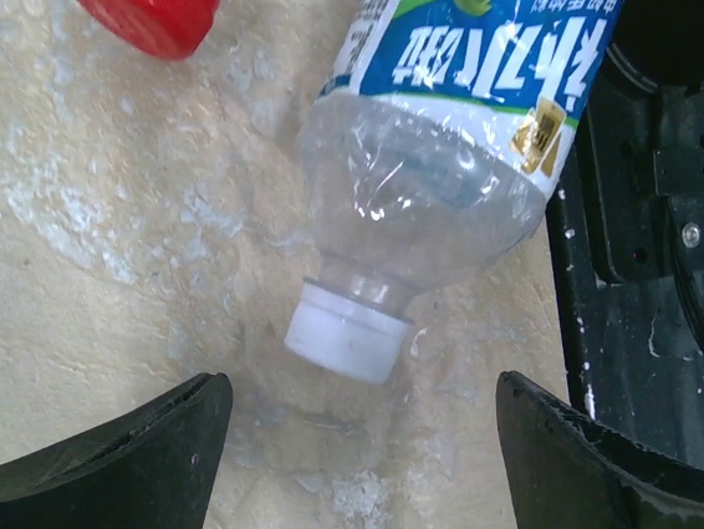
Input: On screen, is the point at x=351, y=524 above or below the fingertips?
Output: below
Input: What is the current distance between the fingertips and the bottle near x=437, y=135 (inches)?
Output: 2.7 inches
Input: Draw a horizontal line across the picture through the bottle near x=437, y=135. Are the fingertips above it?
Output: no
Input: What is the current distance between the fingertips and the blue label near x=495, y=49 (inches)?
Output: 3.6 inches
